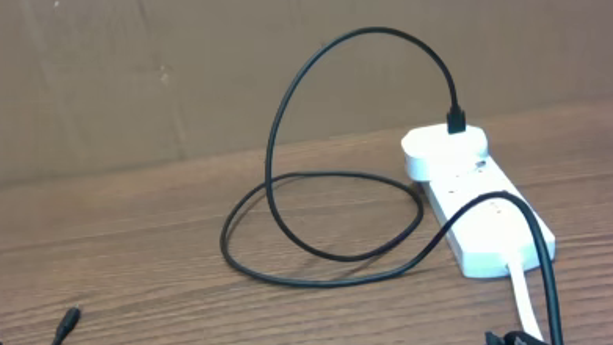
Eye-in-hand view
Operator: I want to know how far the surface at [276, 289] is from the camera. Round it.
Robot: 40 cm
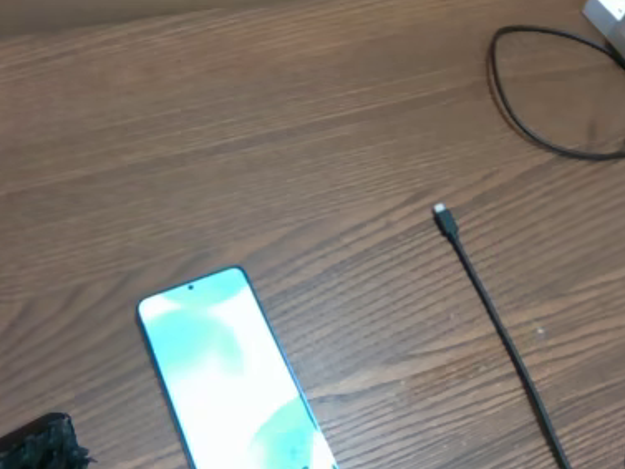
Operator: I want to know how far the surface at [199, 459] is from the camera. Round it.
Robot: 31 cm
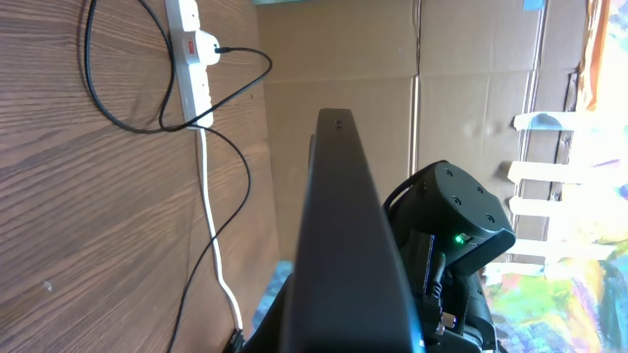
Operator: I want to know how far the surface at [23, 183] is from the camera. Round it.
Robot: 27 cm
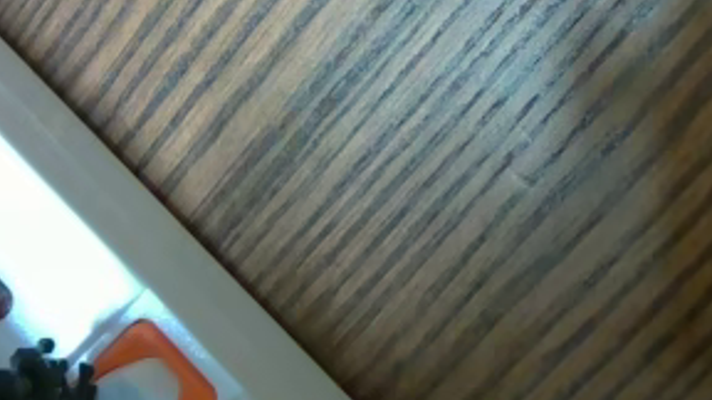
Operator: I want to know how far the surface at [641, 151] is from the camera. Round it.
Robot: 10 cm
